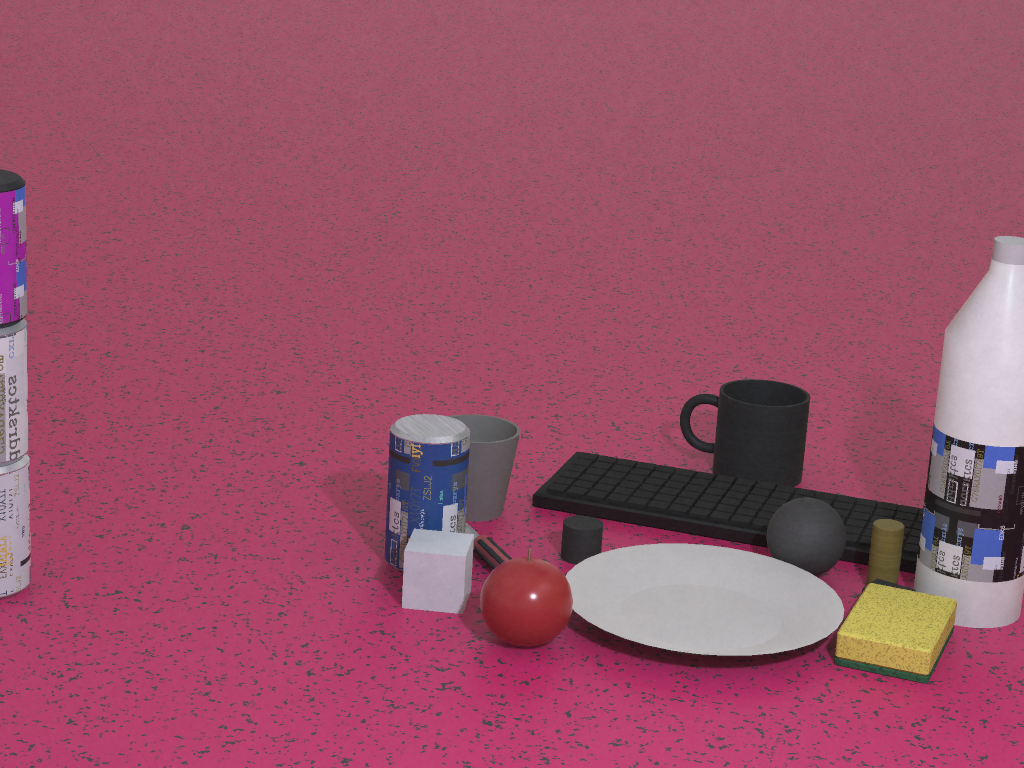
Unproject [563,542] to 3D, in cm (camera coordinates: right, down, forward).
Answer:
(4.4, 13.4, 180.8)

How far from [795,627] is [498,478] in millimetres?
323

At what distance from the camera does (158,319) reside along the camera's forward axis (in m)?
2.437

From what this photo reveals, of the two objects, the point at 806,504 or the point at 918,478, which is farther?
the point at 918,478

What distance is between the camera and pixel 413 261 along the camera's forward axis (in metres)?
2.759

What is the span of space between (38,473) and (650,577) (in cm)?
57.7

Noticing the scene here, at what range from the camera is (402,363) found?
2328 mm

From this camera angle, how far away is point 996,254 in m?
1.669

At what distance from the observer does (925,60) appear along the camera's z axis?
474.3cm

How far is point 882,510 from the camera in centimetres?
192.3

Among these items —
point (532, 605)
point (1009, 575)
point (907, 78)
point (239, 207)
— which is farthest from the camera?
point (907, 78)

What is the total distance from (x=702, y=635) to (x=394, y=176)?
5.569ft

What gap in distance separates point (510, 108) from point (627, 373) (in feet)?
5.285

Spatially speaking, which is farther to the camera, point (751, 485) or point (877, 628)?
point (751, 485)

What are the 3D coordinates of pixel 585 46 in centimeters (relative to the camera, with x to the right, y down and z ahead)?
(16.0, -73.6, 465.3)

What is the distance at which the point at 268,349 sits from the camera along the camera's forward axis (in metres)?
2.349

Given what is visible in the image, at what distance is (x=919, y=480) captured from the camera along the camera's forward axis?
2.057 m
